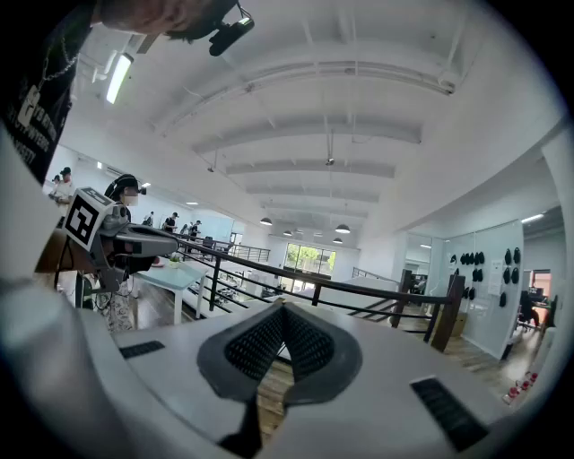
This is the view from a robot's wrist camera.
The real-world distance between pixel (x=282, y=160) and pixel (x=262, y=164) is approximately 2.5 feet.
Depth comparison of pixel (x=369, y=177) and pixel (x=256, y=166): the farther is pixel (x=256, y=166).
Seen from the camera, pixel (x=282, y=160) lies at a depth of 12.5 feet.
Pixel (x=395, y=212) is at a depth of 9.5 feet.
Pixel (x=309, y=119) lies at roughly 7.1 feet from the camera.
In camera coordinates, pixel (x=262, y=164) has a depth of 13.7 feet.
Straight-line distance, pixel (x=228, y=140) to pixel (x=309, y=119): 6.9 feet.
